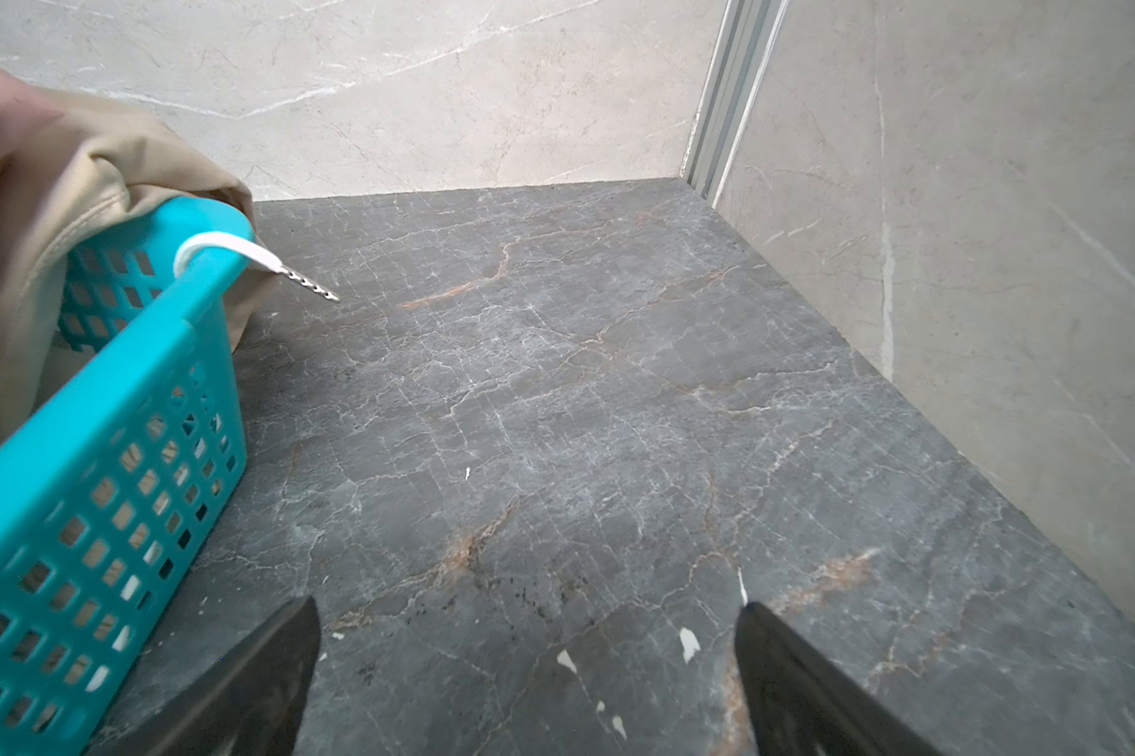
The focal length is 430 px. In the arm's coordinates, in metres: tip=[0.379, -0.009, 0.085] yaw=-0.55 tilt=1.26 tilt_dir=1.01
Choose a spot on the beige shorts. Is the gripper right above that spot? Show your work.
Beige shorts: pixel (77, 186)
Where the gripper would land: (517, 699)
Error right in the image ≈ -0.146 m
Error up in the image ≈ 0.106 m
Image right, in the arm's axes = (cos(yaw), sin(yaw)) = (cos(-0.55), sin(-0.55)) = (0.853, -0.523)
Image up, in the arm's axes = (-sin(yaw), cos(yaw)) = (0.523, 0.853)
Move = error right × image right + error up × image up = -0.146 × (0.853, -0.523) + 0.106 × (0.523, 0.853) = (-0.069, 0.167) m
Goal = tip + move = (0.379, -0.009) + (-0.069, 0.167) = (0.310, 0.158) m
Distance to move = √((-0.069)² + 0.167²) = 0.181 m
Lined up (within 0.02 m)? 0.181 ≥ 0.02, so no
